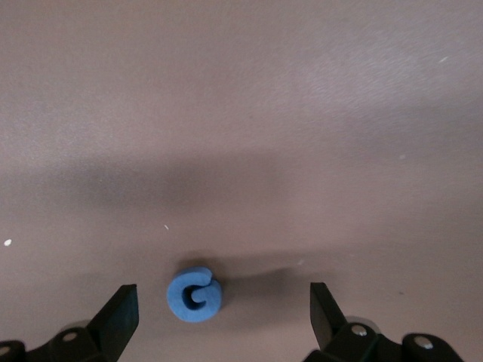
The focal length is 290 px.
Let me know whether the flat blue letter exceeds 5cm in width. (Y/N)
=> N
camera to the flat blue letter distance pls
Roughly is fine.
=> Approximately 17cm
